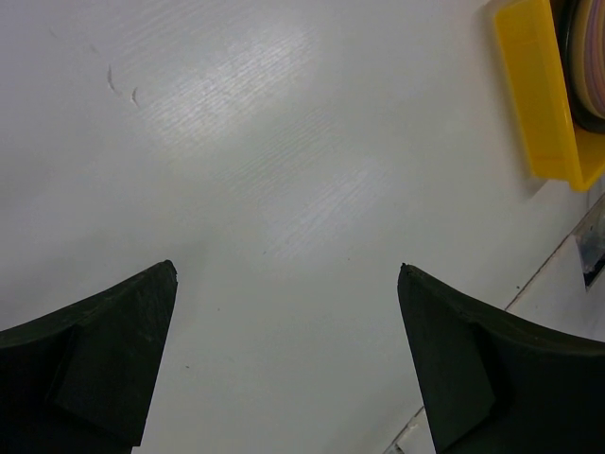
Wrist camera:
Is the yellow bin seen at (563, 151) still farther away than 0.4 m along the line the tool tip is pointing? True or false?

False.

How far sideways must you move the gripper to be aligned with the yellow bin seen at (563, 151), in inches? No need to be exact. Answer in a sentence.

Lining my fingers up with the yellow bin seen at (563, 151) takes a sideways move of 12 in to the right.

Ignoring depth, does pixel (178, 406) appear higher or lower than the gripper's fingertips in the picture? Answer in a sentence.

Pixel (178, 406) is lower in the picture.

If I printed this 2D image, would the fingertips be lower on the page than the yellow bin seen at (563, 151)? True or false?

True.

